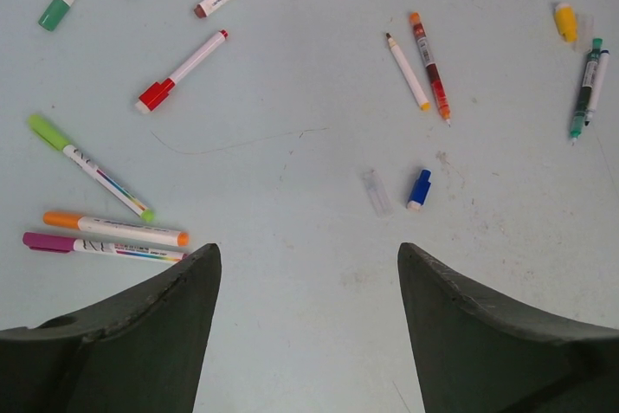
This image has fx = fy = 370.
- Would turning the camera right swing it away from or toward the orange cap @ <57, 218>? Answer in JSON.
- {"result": "away from"}
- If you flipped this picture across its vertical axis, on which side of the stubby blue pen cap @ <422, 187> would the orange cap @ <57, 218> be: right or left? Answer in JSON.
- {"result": "right"}
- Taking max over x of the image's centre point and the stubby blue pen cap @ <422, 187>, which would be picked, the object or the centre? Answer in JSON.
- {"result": "the object"}
